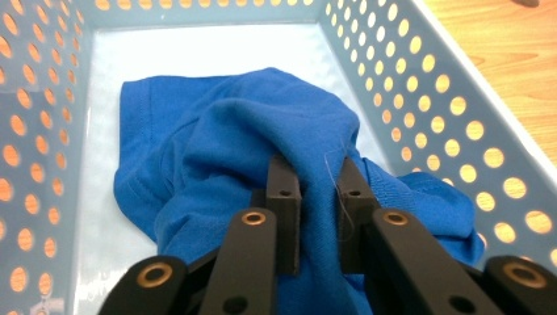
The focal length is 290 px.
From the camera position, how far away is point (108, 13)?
8.43 inches

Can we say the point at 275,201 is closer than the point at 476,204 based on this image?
Yes

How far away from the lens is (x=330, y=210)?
0.083 m

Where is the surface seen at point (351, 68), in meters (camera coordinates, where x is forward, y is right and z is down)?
(0.226, 0.058, -0.071)

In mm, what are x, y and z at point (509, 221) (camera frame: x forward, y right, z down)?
(124, 101, 28)

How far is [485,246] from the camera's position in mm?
121

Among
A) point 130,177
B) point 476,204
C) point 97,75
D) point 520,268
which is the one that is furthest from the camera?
point 97,75

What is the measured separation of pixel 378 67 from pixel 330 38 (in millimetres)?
74

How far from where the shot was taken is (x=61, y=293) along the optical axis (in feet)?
0.419

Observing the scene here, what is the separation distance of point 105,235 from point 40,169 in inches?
1.80

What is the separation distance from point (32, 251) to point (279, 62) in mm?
196

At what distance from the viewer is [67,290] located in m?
0.132

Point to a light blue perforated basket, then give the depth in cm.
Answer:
(421, 84), 16.2 cm

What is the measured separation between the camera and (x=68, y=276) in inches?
5.34

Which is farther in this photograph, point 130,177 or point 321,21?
point 321,21

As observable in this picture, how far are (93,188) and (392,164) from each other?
18.5cm

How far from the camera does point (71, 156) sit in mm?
155

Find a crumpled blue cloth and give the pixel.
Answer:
(217, 131)

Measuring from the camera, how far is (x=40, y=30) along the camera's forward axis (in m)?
0.148
